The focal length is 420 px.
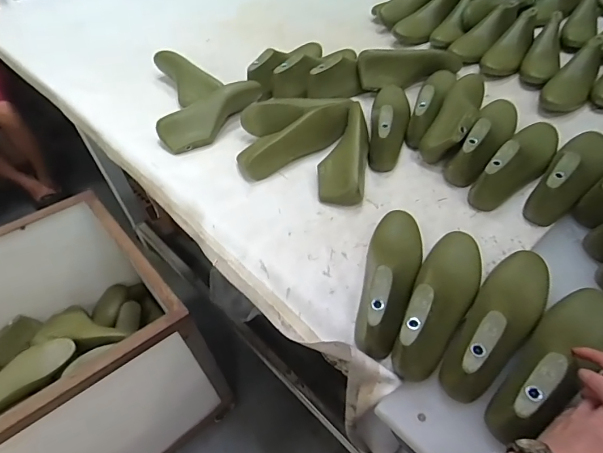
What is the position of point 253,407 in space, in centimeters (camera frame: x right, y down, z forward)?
(-14.9, 56.1, 128.5)

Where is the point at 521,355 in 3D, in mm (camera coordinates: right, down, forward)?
(300, 176, 570)

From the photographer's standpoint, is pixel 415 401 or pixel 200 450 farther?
pixel 200 450

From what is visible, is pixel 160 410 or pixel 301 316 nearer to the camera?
pixel 301 316

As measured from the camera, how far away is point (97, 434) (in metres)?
1.14

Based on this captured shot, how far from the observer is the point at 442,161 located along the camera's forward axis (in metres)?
0.82

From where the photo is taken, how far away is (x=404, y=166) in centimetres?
85.0

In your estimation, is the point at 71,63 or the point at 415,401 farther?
the point at 71,63

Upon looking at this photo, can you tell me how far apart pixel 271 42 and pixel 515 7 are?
684 mm

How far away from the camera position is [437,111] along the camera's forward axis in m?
0.88

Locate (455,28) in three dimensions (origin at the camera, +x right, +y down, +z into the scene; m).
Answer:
(0.416, -0.536, 1.134)

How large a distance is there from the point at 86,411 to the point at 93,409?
17mm

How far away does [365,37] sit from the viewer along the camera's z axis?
3.981 feet

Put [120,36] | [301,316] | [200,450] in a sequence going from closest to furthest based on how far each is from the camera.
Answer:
[301,316] < [200,450] < [120,36]

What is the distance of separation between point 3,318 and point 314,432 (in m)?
0.95

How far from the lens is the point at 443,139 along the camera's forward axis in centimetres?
78.9

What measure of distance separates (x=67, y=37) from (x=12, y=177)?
0.70 m

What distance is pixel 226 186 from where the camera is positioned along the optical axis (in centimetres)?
83.3

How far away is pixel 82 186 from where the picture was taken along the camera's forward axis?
2035 millimetres

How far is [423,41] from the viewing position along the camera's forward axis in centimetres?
115.1

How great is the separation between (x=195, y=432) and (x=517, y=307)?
1091 millimetres

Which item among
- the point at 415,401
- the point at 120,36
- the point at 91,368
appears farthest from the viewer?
the point at 120,36

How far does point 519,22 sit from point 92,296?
1.43m
